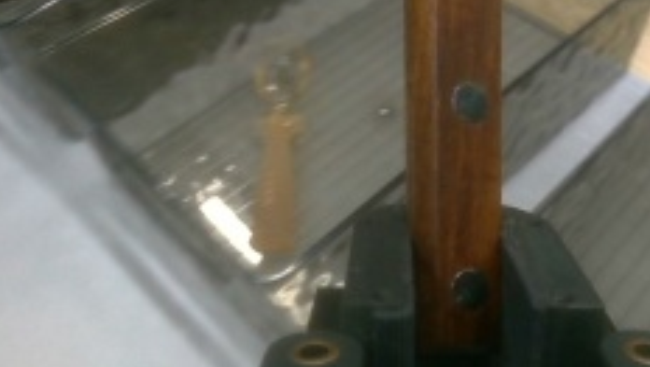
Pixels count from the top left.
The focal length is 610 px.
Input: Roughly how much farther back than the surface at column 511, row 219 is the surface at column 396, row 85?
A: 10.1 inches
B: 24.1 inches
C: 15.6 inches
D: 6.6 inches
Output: A
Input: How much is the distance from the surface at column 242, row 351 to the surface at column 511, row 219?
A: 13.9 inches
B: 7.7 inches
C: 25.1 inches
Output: B
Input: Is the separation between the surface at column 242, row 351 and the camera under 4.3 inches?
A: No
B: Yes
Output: A
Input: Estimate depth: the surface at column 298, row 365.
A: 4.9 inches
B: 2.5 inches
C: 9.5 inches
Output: B
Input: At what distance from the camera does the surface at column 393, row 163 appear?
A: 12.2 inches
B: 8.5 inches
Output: A
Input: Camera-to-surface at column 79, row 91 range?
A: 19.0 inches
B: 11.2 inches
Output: B
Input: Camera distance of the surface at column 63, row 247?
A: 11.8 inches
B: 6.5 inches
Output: A
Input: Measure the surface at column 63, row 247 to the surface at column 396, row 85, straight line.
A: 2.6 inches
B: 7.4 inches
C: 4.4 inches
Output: B
